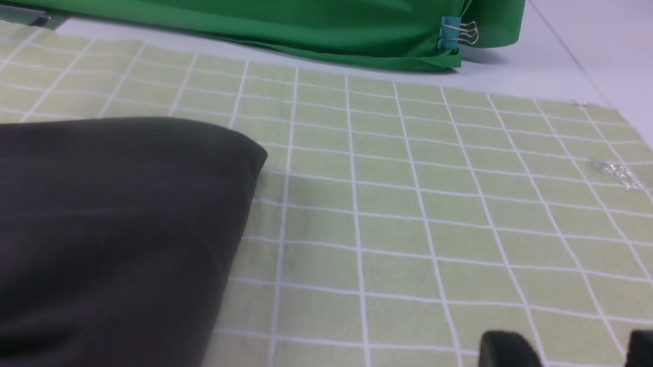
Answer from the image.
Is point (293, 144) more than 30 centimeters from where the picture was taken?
yes
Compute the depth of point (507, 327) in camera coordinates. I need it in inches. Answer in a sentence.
The z-distance from the camera to point (507, 327) is 13.6 inches.
